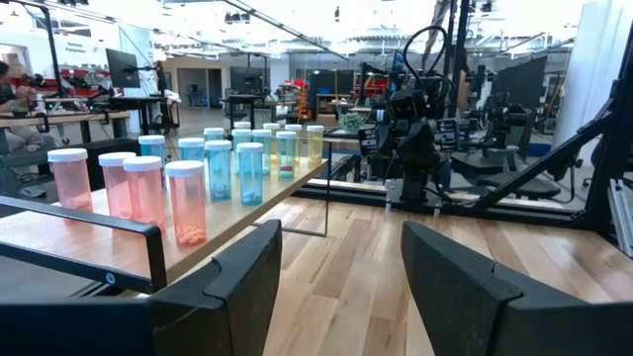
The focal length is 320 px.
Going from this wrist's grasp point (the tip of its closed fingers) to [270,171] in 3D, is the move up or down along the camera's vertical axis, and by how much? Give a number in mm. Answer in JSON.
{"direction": "up", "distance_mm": 32}

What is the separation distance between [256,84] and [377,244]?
4.617 metres

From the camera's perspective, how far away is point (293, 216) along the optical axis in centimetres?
69.1

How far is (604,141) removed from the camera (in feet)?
1.977

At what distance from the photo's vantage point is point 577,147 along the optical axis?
2.033 ft

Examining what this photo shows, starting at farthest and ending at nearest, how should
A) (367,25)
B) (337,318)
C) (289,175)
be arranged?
1. (367,25)
2. (289,175)
3. (337,318)

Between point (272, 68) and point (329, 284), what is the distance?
4813 mm

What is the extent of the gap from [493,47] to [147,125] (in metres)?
4.688

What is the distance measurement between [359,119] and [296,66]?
10.331 feet

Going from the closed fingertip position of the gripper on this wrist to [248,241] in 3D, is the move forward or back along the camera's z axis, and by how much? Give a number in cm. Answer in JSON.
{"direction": "back", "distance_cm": 2.5}

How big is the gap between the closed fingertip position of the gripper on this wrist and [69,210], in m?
0.231

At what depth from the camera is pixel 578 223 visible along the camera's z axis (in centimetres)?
65.1

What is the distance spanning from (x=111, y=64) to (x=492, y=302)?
14.109 ft

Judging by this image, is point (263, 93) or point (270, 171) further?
point (263, 93)

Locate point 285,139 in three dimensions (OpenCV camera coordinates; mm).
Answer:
(-43, -53, 416)

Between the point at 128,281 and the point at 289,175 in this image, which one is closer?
the point at 128,281

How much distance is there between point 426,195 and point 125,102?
3.960m

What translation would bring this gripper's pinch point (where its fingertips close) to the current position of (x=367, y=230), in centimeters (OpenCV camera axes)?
(8.5, 7.9, 51.4)

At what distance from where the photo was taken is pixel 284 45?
4.711 m

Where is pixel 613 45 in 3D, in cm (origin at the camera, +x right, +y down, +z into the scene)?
(310.8, -141.7, 334.6)

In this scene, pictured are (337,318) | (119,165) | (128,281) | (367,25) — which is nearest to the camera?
(128,281)

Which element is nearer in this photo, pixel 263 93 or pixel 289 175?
pixel 289 175

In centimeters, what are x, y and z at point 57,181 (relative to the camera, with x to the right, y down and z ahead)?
(-22.0, 0.1, 26.7)

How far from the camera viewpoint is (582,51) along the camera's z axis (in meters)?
3.788

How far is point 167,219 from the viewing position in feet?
0.878

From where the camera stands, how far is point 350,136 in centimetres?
188.8

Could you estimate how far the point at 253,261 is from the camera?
0.073 metres
